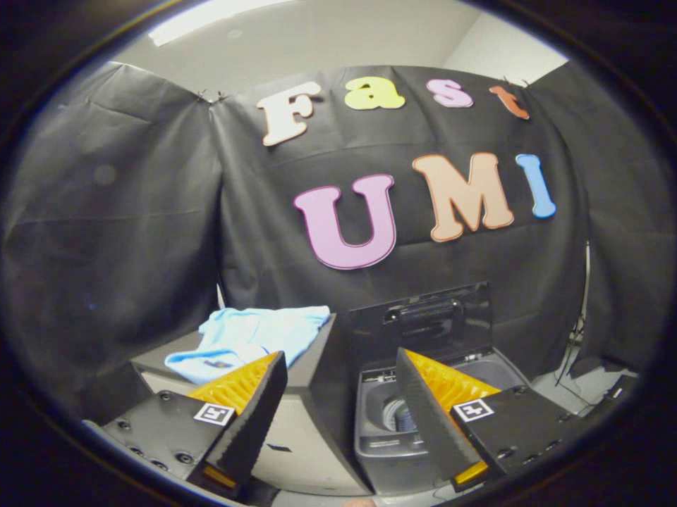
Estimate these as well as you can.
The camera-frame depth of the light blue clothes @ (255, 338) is 365 millimeters.
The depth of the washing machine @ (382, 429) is 308 millimeters.
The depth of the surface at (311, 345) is 341 millimeters.
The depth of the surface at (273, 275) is 745 millimeters.
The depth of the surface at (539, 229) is 589 millimeters.
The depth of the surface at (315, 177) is 712 millimeters.
